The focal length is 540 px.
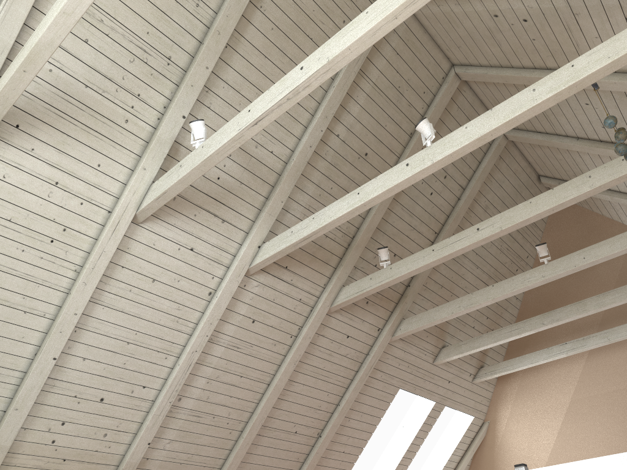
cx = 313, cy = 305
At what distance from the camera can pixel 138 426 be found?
102 inches

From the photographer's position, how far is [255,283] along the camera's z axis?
2649mm

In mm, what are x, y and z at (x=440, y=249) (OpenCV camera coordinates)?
(609, -266, 2580)

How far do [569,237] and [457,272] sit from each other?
0.99 meters

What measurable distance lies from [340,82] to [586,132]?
4.37ft

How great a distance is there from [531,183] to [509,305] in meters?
0.94

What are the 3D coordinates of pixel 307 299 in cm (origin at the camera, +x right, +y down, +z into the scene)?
(-3, -3, 288)

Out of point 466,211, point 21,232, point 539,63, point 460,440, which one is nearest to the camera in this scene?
point 21,232

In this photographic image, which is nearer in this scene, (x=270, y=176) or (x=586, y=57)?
(x=586, y=57)

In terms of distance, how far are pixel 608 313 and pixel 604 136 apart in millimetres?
1627

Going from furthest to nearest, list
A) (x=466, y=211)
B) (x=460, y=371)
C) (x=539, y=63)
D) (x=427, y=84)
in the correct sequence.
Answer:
1. (x=460, y=371)
2. (x=466, y=211)
3. (x=427, y=84)
4. (x=539, y=63)

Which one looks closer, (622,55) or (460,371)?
(622,55)

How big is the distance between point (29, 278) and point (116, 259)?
12.8 inches

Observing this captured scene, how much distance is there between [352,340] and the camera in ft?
10.6

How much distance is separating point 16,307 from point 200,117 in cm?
103

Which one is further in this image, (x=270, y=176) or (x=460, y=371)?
(x=460, y=371)

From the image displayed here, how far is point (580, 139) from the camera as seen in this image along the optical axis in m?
2.86

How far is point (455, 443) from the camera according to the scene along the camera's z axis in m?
4.50

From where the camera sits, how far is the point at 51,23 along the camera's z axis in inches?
55.8

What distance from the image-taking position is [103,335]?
2.30 meters

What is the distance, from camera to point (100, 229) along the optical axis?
6.94ft

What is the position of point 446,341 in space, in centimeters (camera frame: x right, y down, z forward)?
(94, 26, 379)

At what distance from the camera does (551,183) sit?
11.7 feet
